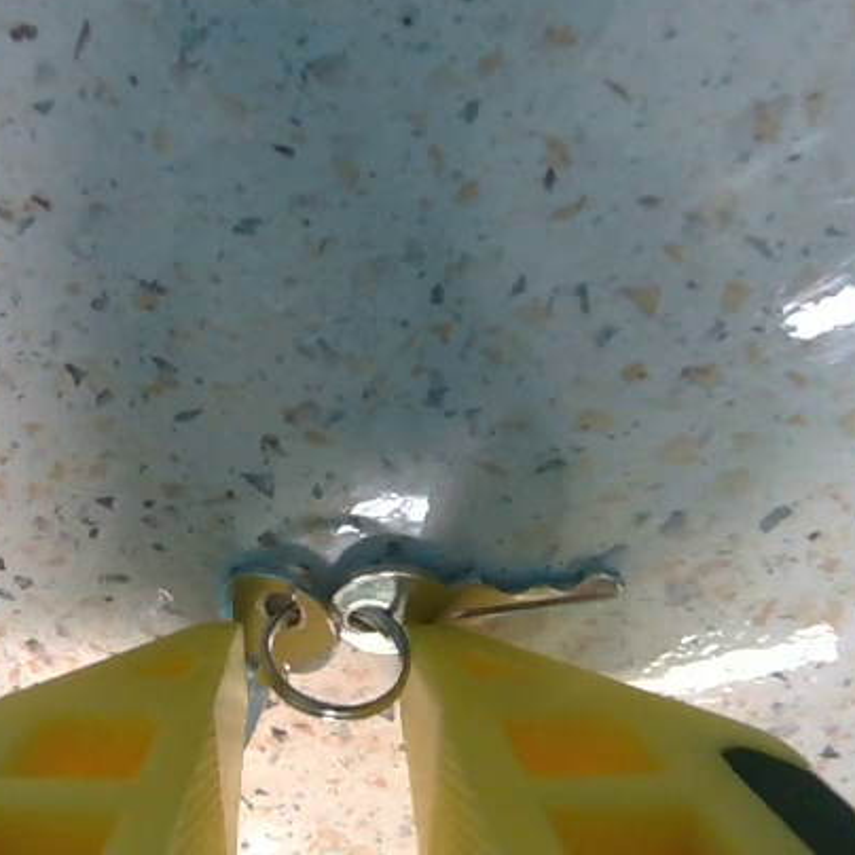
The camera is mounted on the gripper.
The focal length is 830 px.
Question: My fingers vs the key at <305, 627>: how far apart, left to right?
Answer: Left by 0.2 centimetres

Question: In the gripper frame, how far must I translate up or down so I'm aligned with the key at <305, 627>?
Answer: Up by 0.4 centimetres

